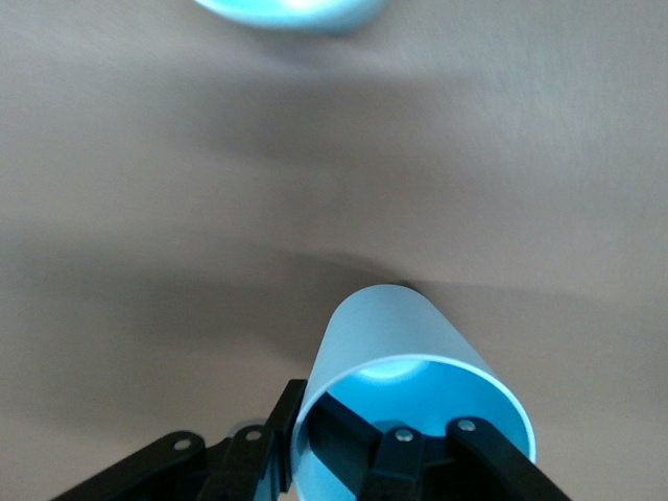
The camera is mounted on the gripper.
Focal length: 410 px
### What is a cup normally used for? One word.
Drinking

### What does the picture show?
A black robotic gripper is at a light-blue cup lying on a plain greyish surface, with part of another light-blue object at the top edge.

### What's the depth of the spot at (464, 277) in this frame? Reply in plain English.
About 20.0 cm.

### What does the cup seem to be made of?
Probably plastic

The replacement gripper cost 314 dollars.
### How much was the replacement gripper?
314 dollars

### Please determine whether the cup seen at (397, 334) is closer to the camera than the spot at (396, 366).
Yes.

